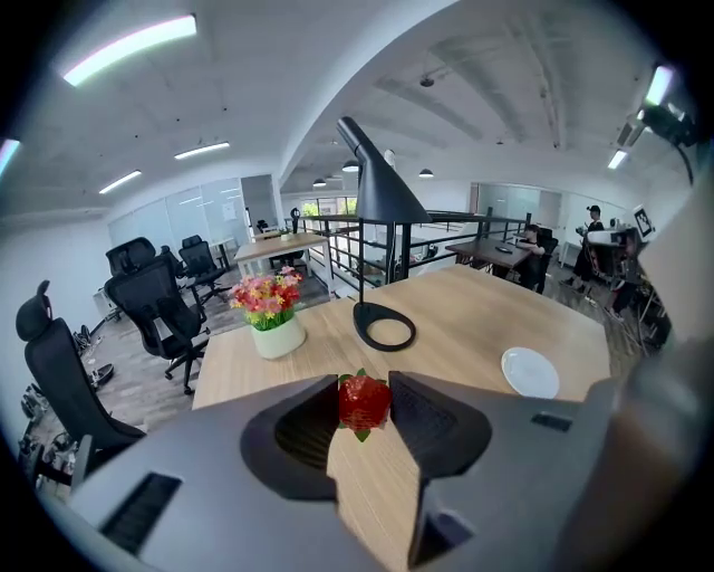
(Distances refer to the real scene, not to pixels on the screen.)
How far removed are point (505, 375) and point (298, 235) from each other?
2.522 metres

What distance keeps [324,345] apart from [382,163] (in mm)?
426

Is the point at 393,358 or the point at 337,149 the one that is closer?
the point at 393,358

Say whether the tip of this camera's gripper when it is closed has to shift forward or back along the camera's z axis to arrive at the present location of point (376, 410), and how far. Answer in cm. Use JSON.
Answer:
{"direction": "back", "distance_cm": 2.2}

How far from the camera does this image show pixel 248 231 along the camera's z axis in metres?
4.138

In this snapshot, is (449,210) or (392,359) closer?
(392,359)

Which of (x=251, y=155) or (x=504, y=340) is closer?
(x=504, y=340)

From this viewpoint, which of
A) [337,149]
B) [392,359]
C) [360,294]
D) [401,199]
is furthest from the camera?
[337,149]

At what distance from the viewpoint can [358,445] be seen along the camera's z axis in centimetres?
20.3

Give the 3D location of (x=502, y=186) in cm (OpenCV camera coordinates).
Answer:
(498.4, -360.6, 422.2)

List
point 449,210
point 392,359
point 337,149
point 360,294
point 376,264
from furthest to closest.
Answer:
1. point 449,210
2. point 337,149
3. point 376,264
4. point 360,294
5. point 392,359

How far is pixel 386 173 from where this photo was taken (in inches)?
10.73

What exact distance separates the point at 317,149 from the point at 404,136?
113.37 inches

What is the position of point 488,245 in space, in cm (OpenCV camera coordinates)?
(133.7, -46.1, 146.5)

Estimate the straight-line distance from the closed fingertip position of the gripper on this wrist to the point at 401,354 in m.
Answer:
0.288

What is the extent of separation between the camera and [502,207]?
4.607m

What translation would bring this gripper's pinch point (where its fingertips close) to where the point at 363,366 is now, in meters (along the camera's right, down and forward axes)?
(0.001, 0.114, 0.233)

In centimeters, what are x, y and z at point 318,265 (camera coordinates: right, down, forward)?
(-73.7, -43.9, 297.6)

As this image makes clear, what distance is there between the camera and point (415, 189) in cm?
614.0

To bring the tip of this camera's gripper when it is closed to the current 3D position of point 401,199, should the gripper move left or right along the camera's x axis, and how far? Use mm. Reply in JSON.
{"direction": "right", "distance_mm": 64}

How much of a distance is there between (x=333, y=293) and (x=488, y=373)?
1956mm

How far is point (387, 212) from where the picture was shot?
0.827 feet

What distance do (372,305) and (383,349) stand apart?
168 mm

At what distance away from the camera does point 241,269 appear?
4.717 feet

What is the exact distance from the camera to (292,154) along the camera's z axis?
2445 mm

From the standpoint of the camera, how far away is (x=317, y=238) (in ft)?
6.195

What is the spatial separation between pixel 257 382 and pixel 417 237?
771.5 centimetres
